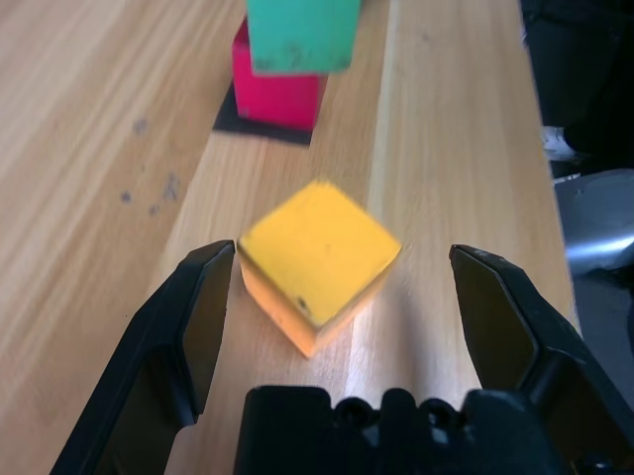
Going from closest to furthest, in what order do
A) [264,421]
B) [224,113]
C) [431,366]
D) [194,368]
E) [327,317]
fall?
[264,421], [194,368], [327,317], [431,366], [224,113]

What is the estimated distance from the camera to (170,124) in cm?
18.9

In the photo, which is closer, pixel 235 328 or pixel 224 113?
pixel 235 328

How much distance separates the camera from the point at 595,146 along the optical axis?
44.68 inches

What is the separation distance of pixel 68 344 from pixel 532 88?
0.882 ft

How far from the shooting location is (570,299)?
16.1cm

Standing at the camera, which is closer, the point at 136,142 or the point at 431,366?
the point at 431,366

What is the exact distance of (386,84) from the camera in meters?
0.219

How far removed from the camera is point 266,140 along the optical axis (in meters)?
0.190

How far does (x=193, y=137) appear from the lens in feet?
0.611

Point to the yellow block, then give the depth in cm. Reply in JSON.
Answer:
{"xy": [317, 261], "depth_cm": 11.5}

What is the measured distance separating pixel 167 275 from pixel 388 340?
0.287 ft

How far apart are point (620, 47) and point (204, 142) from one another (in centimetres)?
188.3

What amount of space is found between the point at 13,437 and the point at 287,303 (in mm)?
95

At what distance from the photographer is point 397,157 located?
0.192 meters

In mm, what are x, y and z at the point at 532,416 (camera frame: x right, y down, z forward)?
(36, 29, 64)

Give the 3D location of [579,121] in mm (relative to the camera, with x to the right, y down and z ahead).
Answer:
(821, -376, 1204)

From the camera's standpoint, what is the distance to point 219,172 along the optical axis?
17.7cm
